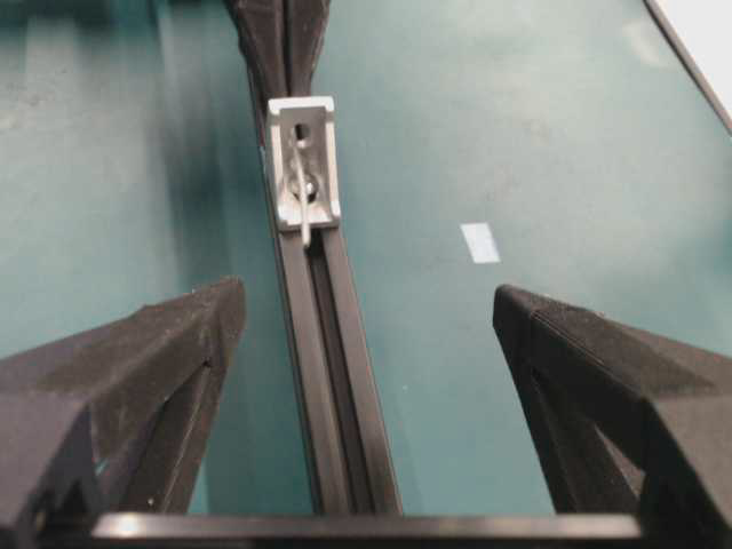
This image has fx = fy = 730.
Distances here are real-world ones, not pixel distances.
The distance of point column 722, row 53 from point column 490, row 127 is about fourteen centimetres.
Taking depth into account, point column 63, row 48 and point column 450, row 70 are sixteen centimetres apart.
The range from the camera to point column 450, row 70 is thirty-two centimetres.
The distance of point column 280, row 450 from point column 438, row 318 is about seven centimetres.
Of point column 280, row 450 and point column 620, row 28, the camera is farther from point column 620, row 28.
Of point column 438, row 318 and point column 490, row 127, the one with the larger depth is point column 490, row 127.
